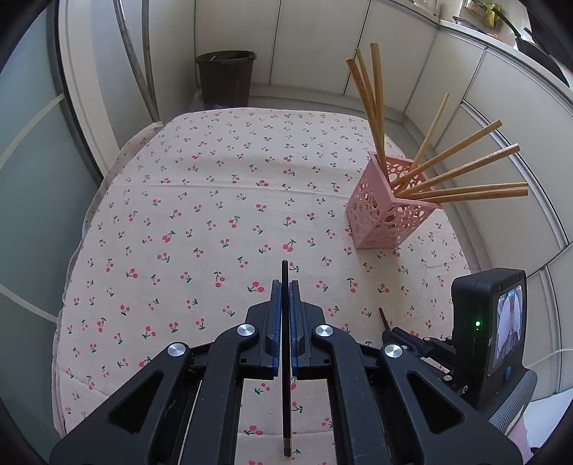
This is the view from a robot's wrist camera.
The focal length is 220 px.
Compare the cherry-print tablecloth at pixel x=201, y=229 with the dark bucket at pixel x=226, y=77: which one is closer to the camera? The closer one is the cherry-print tablecloth.
Under 70 centimeters from the camera, the point at x=131, y=106? Yes or no? yes
Pick the nearer of the point at x=396, y=80 and the point at x=294, y=334. The point at x=294, y=334.
the point at x=197, y=269 vs the point at x=176, y=70, which is further away The point at x=176, y=70 is more distant.
Is the point at x=414, y=208 farther from the camera than the point at x=405, y=143, or is it the other way around? The more distant is the point at x=405, y=143.
Measure the straight-line distance from the dark bucket at pixel x=226, y=77 to the cherry-print tablecloth at pixel x=201, y=229. That's roughly 75.0 centimeters.
how far apart the point at x=294, y=334 and the point at x=414, y=208 Just about 19.1 centimeters.
Please determine how far apart the point at x=396, y=80 and the point at x=197, y=269 are. Close to 130.1 centimeters.
